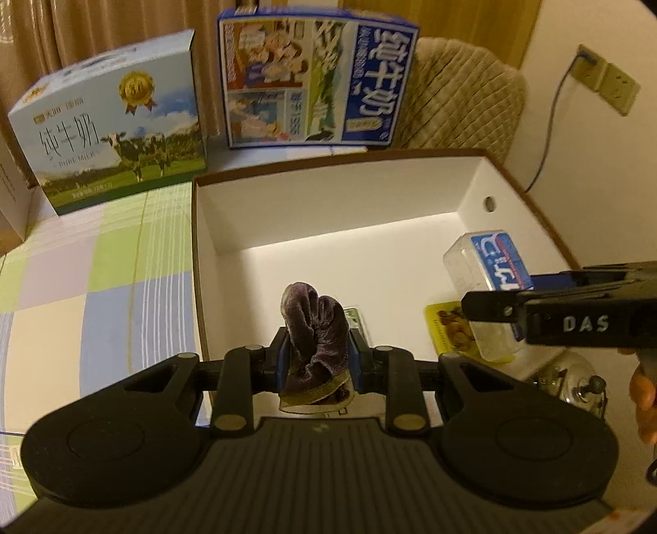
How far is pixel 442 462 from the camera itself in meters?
0.047

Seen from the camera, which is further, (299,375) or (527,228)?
(527,228)

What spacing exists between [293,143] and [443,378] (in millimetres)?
457

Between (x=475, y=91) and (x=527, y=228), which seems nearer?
(x=527, y=228)

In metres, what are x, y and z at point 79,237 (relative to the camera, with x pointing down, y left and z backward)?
(-0.034, 0.347, -0.338)

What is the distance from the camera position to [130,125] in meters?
0.307

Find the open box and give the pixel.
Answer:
(329, 230)

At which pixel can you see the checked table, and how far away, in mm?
(103, 262), 321 mm

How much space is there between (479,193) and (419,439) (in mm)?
379

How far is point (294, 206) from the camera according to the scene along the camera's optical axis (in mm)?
317

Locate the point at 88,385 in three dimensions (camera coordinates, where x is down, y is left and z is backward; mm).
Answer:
(131, 244, -233)

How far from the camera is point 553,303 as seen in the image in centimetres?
11.0

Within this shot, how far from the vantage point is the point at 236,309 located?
30.6 centimetres

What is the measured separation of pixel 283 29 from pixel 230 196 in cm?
24.6

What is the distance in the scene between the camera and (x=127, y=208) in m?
0.378

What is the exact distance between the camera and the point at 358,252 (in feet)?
1.183

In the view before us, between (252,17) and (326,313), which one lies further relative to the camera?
(252,17)

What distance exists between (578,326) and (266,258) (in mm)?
305

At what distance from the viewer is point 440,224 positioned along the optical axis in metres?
0.400

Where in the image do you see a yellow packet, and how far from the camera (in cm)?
(445, 324), 30.2 cm
